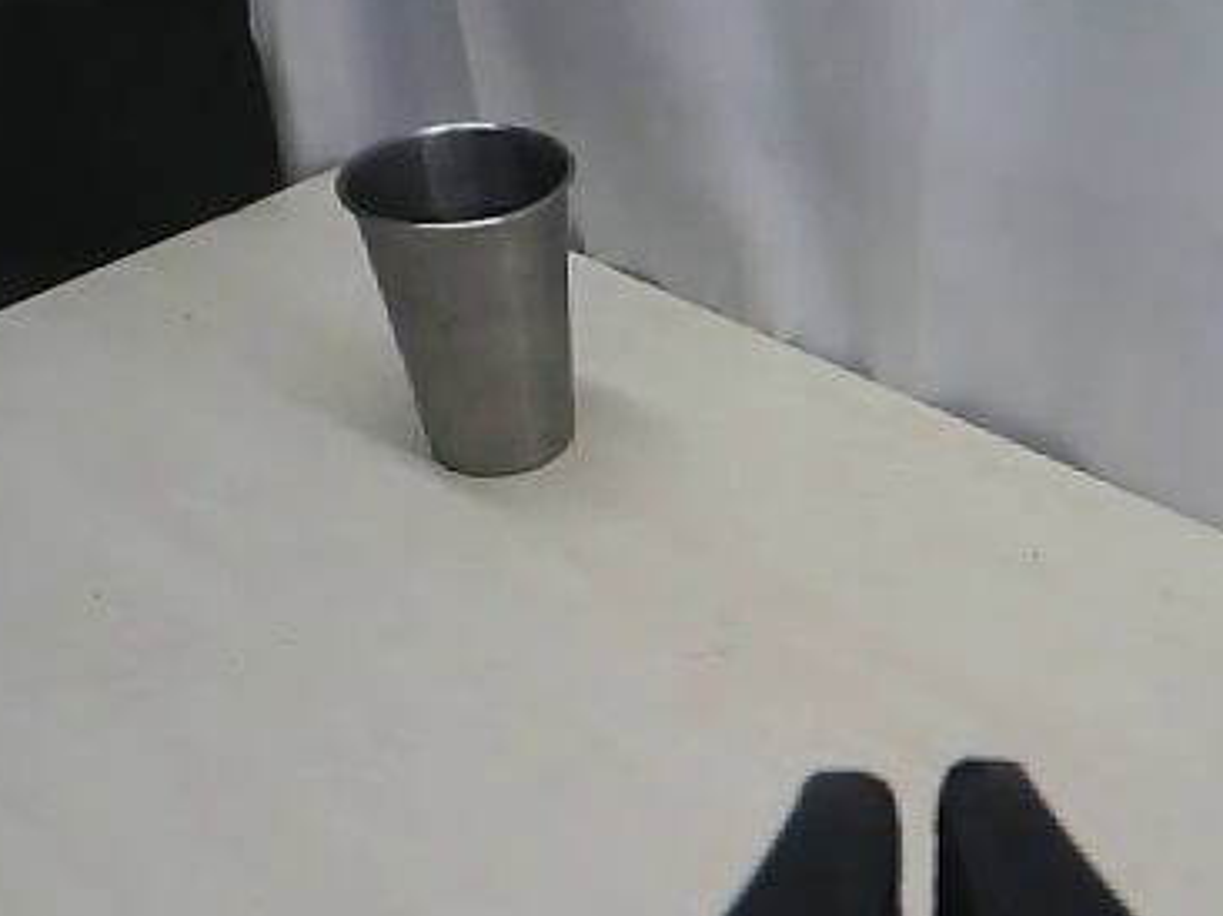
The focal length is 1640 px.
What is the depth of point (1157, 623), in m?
0.620
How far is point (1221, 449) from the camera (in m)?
0.650
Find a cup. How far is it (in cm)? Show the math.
Position in the image: (469, 292)
Edges: (456, 125), (456, 473)
Span in pixels = 473 - 125 = 348 px
Physical span ≈ 14.2 cm
Distance = focal length * physical span / span in pixels = 1640 * 14.2 / 348 = 66.9 cm
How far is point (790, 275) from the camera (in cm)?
75.1
